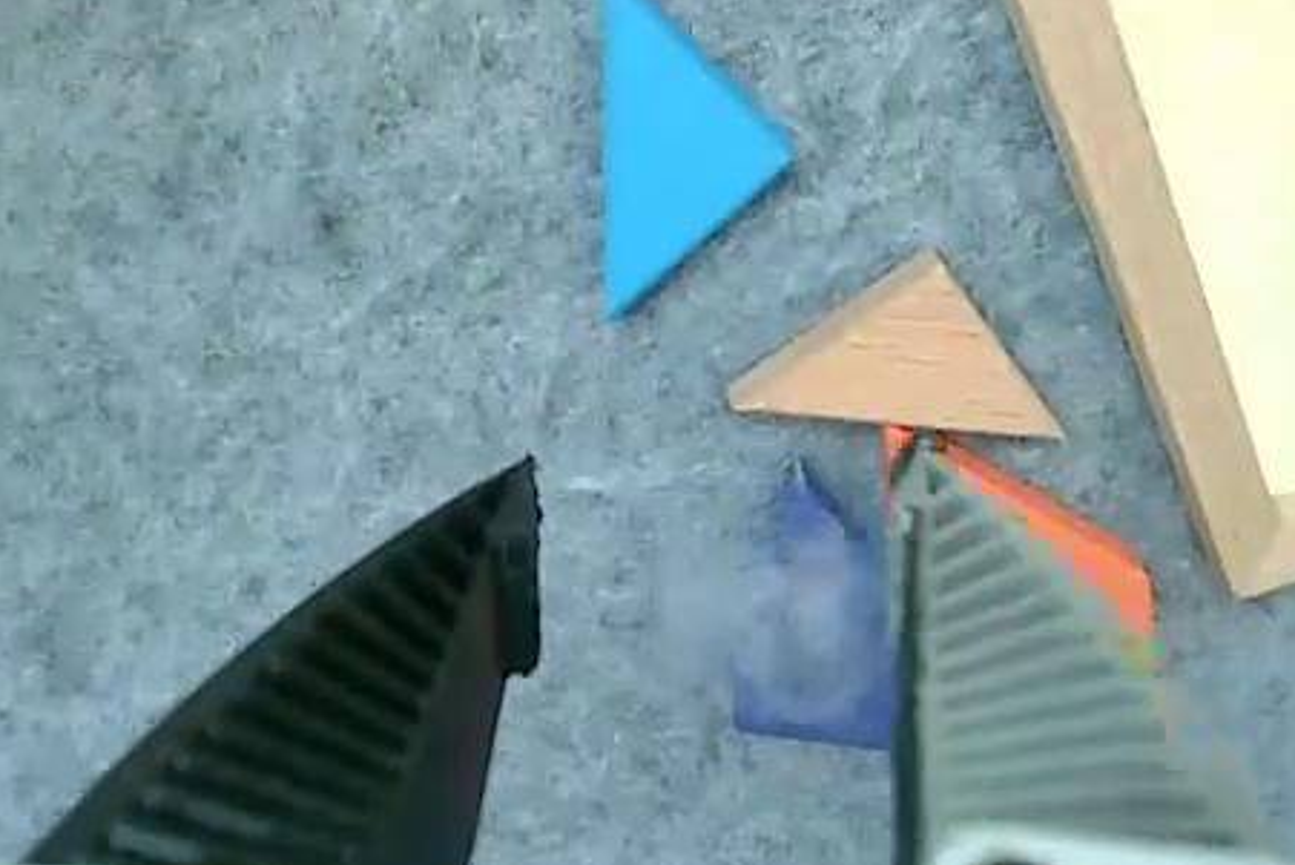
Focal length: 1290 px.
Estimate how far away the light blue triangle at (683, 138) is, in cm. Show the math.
Physical span ≈ 2.4 cm
Opposite edges: (600, 140), (790, 137)
Apparent span = √((790 − 600)² + (140 − 137)²) = 190 px
Distance = focal length × physical span ÷ apparent span = 1290 × 2.4 ÷ 190 = 16.3 cm
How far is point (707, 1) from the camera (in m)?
0.17
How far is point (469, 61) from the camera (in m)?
0.17
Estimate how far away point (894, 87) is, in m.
0.17
